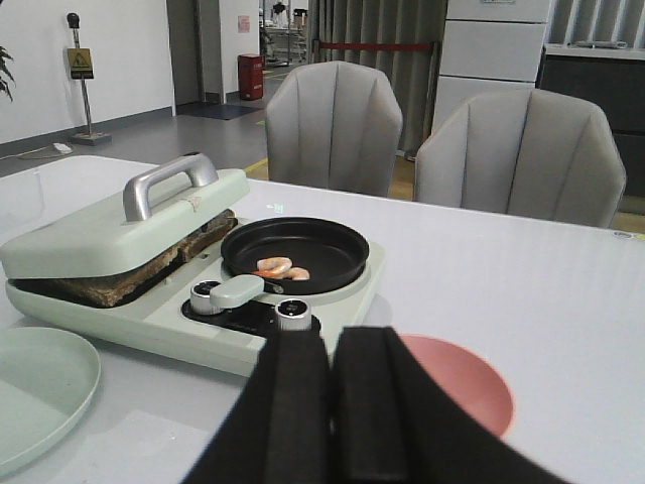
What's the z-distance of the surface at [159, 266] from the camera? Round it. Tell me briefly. 51 centimeters, roughly.
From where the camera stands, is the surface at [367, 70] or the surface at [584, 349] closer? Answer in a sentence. The surface at [584, 349] is closer to the camera.
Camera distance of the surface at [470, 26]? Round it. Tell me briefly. Roughly 294 centimeters.
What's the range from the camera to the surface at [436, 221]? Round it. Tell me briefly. 83 centimeters or so.
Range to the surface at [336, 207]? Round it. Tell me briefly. Somewhere near 88 centimeters.
